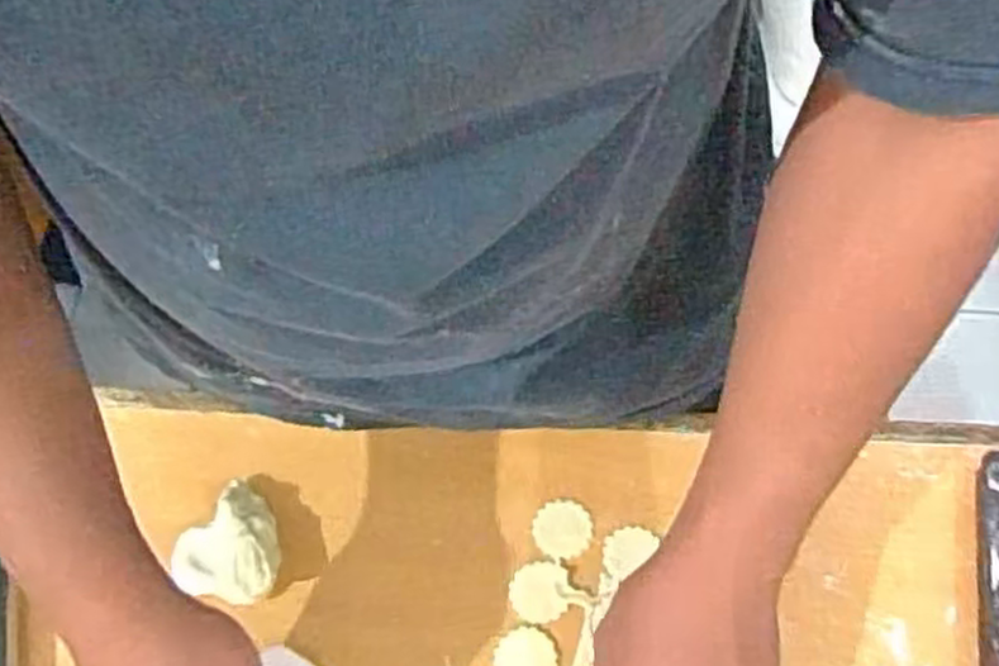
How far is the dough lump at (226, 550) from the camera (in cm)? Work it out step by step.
Endpoints: (237, 479), (237, 606)
Actual span ≈ 7.1 cm
Span in pixels = 606 - 479 = 127 px
Focal length ≈ 970 px
Depth = focal length × actual span / span in pixels = 970 × 7.1 / 127 = 54.2 cm
